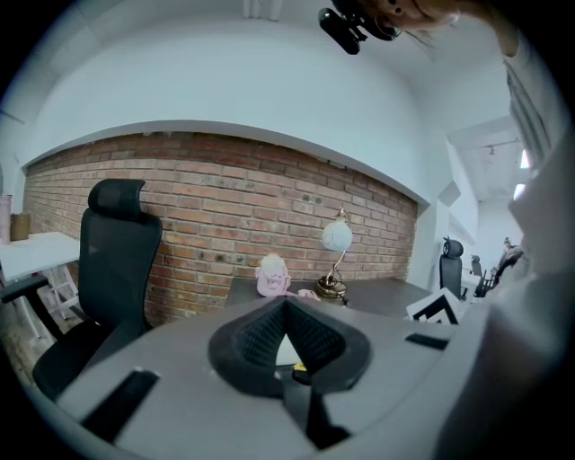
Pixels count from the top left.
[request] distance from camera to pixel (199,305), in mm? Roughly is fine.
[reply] 575 mm or so.
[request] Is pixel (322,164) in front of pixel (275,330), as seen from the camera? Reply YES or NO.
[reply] NO.
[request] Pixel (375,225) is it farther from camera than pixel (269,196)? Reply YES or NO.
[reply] YES.
